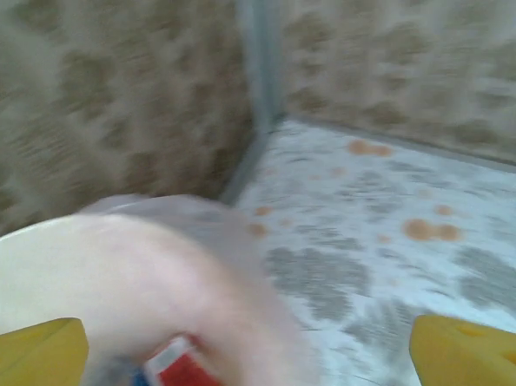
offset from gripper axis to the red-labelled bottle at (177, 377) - 7.2 cm to the left, 25.6 cm down.
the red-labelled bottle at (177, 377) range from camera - 36.8 cm.
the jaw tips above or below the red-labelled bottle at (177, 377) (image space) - Above.
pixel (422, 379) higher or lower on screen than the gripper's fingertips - Lower.
